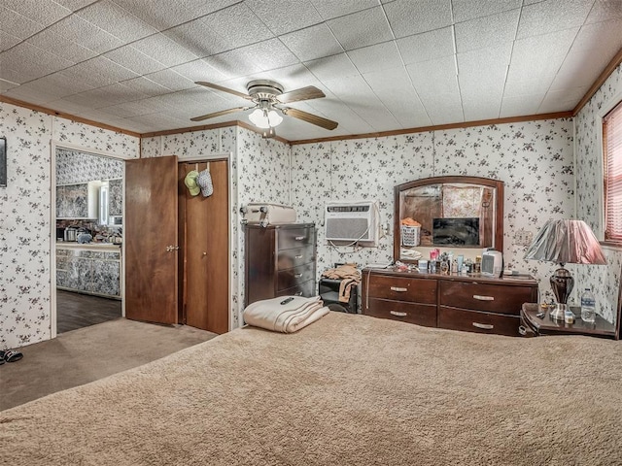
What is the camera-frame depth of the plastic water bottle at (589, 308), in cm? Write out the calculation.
Edges: (588, 288), (587, 322)
True size parallel to the image plane ≈ 22.7 cm
Apparent size = √((588 - 587)² + (322 - 288)²) = 34 px
Focal length ≈ 340 px
Distance from the camera = focal length · true size / apparent size = 340 · 22.7 / 34 = 227.0 cm
